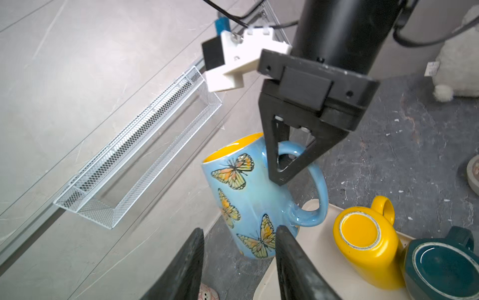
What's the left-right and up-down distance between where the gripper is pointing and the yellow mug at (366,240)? Slide 17.8 cm right and 12.9 cm down.
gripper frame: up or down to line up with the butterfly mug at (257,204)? Move down.
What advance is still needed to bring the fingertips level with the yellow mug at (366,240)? 8.7 cm along the approach axis.
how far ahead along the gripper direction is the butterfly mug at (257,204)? Around 6.2 cm forward.
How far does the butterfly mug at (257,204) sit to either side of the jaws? For the butterfly mug at (257,204): 1.9 cm right.
